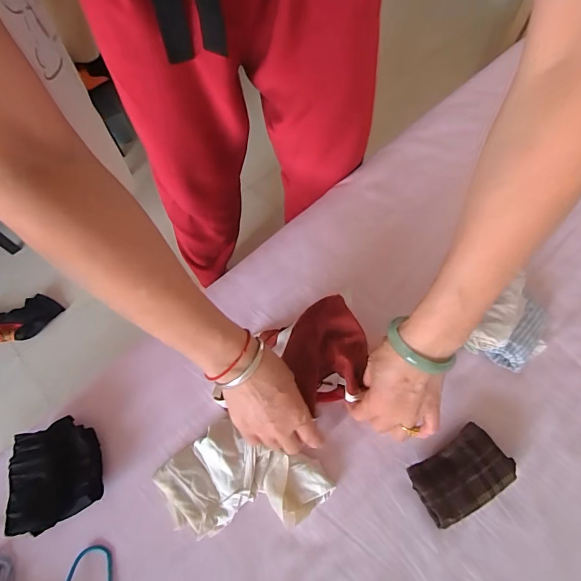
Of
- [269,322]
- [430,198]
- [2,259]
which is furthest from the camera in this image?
[2,259]

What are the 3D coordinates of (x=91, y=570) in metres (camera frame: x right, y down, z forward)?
(-0.207, 0.292, 0.381)

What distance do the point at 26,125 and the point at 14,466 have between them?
0.375 m

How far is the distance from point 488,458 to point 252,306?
1.092 feet

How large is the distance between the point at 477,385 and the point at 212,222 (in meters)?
0.544

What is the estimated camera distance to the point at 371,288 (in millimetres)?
519

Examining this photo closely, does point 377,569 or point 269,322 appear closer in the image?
point 377,569

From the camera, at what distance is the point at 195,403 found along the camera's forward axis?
1.493 feet

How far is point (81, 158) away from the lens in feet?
0.772

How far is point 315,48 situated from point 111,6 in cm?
23.4

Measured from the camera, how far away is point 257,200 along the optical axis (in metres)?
1.108

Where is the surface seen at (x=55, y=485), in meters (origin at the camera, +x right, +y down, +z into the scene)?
(-0.253, 0.209, 0.393)

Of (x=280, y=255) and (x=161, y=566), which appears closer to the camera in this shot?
(x=161, y=566)

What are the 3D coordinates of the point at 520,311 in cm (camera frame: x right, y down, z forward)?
(29.3, 2.7, 46.7)

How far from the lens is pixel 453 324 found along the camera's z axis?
0.980 feet

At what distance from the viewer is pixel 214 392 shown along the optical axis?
44.7 centimetres

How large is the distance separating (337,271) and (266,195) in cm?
66.1

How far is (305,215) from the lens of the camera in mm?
571

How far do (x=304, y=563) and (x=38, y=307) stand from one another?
94.1 cm

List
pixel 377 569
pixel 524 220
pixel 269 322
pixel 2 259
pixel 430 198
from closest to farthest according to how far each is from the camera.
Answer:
pixel 524 220 → pixel 377 569 → pixel 269 322 → pixel 430 198 → pixel 2 259

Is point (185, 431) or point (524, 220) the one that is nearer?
point (524, 220)

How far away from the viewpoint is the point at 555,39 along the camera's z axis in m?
0.195

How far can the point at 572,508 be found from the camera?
40.6cm
